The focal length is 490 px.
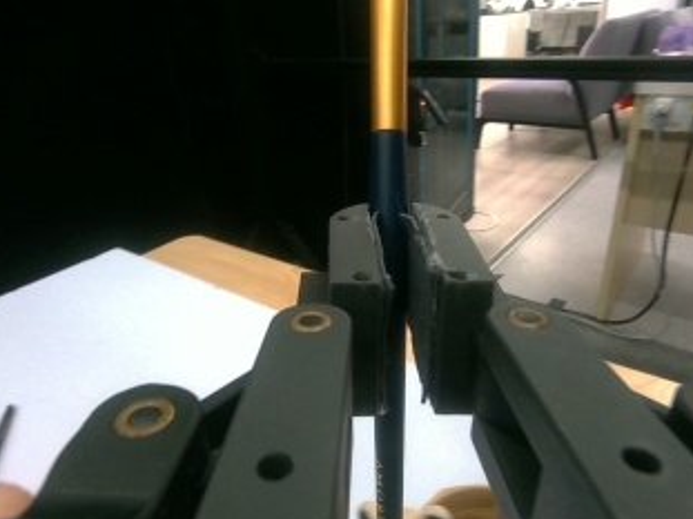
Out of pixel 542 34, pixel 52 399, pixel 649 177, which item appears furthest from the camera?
pixel 542 34

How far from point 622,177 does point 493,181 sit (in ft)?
4.722

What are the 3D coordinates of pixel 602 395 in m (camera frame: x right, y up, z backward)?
(0.031, -0.017, -0.058)

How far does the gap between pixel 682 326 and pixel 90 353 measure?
1.624m

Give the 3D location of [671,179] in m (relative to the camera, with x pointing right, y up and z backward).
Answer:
(0.828, 0.204, -1.209)

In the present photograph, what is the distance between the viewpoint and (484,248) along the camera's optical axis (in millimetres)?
2019

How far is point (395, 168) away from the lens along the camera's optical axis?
9.6 cm

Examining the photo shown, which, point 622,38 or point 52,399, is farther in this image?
point 622,38

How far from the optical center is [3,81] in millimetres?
1032

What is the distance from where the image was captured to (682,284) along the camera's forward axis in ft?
5.419

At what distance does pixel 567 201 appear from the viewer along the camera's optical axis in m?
2.393

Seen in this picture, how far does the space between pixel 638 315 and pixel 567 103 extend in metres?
1.843

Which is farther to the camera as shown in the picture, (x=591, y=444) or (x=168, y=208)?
(x=168, y=208)

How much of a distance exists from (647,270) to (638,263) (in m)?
0.073

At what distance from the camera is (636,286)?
1637mm

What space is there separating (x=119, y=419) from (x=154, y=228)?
1.422m

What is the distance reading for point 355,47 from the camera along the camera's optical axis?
128.1cm

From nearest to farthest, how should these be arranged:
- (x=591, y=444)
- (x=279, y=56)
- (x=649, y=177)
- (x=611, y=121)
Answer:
1. (x=591, y=444)
2. (x=649, y=177)
3. (x=279, y=56)
4. (x=611, y=121)

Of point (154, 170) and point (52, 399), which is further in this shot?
point (154, 170)

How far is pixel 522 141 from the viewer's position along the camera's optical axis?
135.19 inches

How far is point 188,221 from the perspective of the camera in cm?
146.4

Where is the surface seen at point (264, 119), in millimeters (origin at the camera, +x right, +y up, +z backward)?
(-243, 415, -1437)

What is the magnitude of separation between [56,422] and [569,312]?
5.060ft
